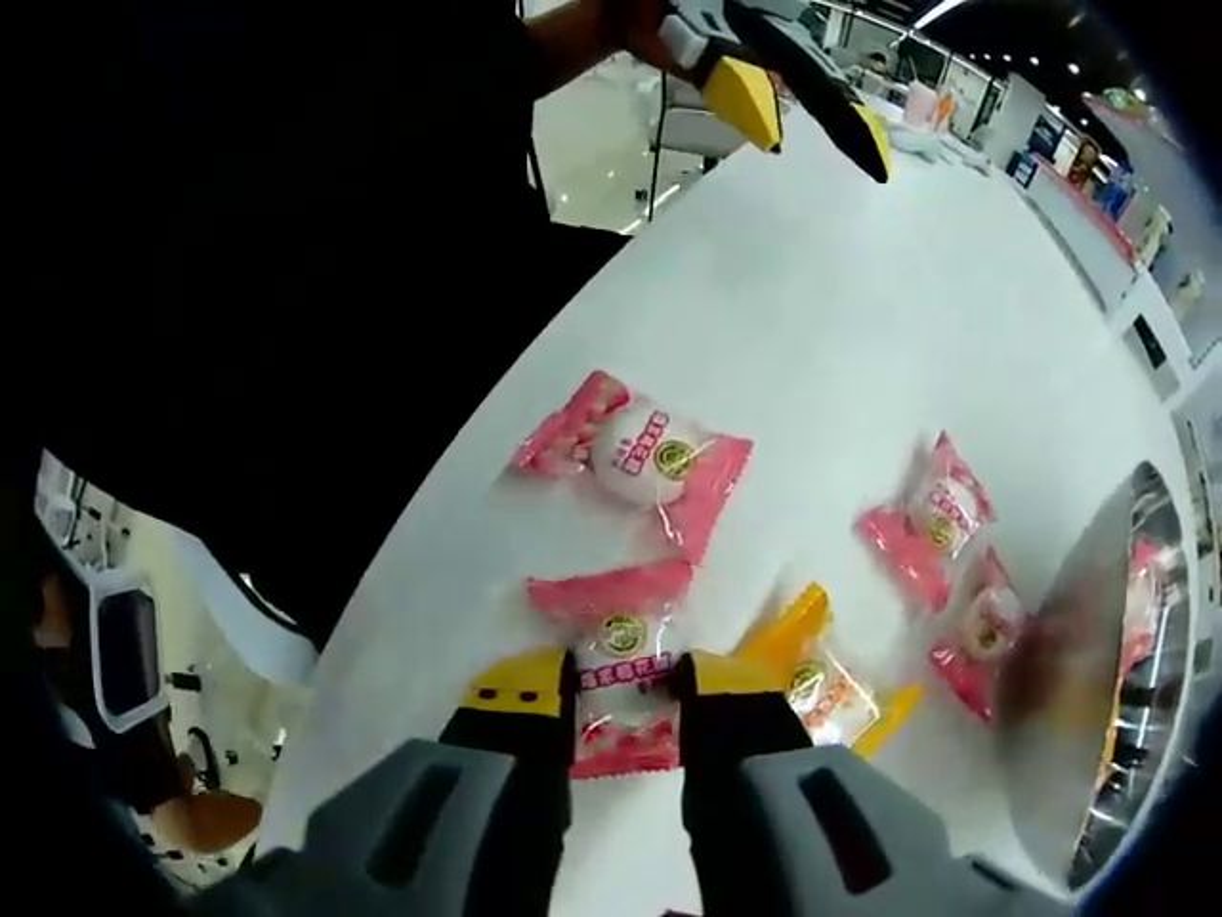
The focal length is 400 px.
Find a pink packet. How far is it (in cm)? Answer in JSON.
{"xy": [652, 457], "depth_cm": 13.2}
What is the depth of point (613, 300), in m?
0.193
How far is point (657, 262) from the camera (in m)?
0.207
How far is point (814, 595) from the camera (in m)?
0.117
